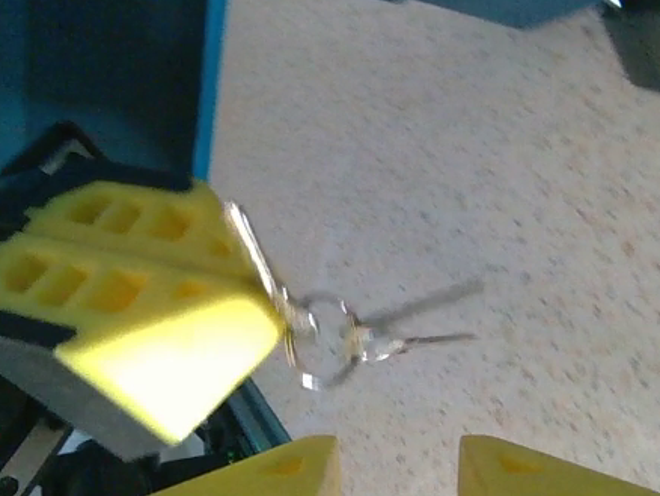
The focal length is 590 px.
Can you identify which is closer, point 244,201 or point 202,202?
point 202,202

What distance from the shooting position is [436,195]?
27.6 cm

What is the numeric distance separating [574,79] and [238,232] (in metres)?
0.142

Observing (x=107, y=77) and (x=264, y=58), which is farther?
(x=107, y=77)

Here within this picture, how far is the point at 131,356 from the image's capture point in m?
0.116

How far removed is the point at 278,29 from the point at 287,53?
30mm

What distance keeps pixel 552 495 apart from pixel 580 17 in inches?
7.26

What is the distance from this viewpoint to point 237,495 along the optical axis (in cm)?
7.3

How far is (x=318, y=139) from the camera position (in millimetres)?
392

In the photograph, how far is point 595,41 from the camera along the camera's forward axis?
0.195 metres

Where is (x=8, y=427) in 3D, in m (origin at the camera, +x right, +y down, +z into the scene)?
(-0.081, 0.045, 0.157)

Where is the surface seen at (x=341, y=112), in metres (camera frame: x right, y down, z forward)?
(0.007, -0.084, 0.364)

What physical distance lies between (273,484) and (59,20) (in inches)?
26.26

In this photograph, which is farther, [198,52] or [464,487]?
[198,52]

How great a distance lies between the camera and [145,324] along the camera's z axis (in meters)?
0.114

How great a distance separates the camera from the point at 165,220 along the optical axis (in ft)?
0.445

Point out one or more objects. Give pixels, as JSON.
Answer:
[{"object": "key ring", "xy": [324, 338]}]

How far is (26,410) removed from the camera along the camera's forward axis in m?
0.161
